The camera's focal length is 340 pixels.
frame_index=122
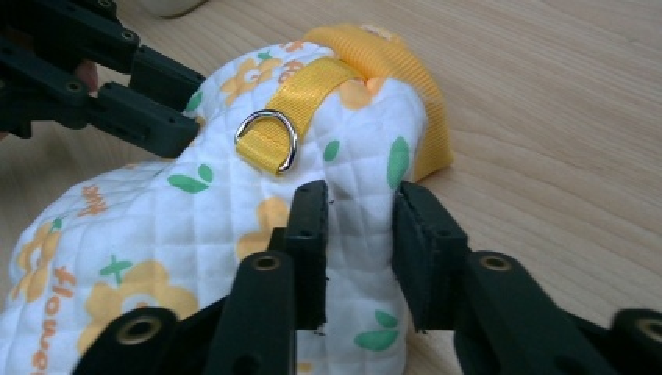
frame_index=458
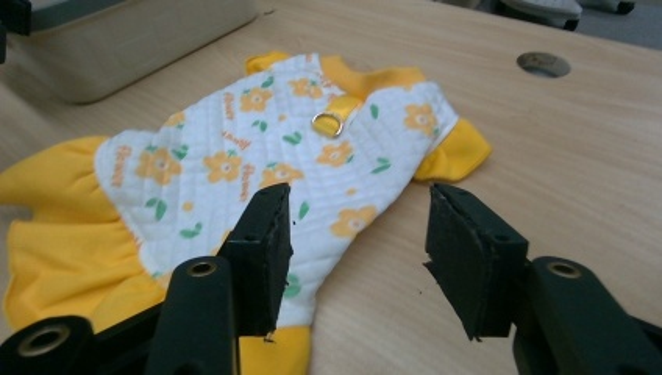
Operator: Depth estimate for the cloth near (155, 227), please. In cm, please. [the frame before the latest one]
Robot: 10.2
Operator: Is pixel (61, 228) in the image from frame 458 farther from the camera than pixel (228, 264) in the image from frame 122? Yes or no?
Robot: Yes.
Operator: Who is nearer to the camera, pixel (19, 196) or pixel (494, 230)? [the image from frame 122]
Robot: pixel (494, 230)
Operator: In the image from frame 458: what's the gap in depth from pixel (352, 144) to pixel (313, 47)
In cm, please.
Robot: 13.2
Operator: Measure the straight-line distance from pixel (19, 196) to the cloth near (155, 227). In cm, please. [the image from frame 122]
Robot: 17.9
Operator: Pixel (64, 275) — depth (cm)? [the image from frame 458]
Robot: 19.8
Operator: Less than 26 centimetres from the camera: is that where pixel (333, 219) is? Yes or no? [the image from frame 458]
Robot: Yes.
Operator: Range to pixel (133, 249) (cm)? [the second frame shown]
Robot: 21.0
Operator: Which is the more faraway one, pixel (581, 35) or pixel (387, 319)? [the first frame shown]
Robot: pixel (581, 35)
